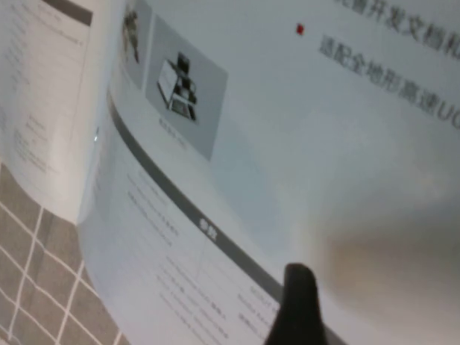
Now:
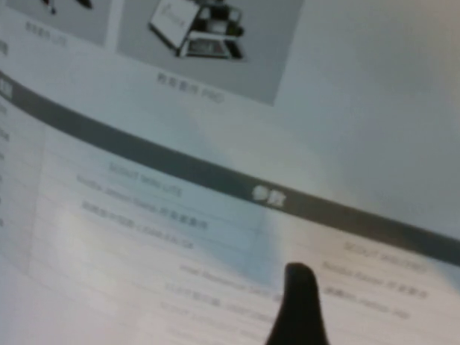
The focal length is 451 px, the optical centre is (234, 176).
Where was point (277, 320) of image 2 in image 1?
on the gripper
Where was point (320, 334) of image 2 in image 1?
on the gripper
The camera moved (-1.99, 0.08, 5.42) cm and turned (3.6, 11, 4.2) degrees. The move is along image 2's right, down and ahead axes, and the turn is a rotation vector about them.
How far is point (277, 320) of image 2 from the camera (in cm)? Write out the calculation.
In image 1: it moves with the camera, so can't triangulate
Estimated depth ≈ 9.0 cm
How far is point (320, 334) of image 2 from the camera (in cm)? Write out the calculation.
In image 1: it moves with the camera, so can't triangulate
Estimated depth ≈ 8.5 cm
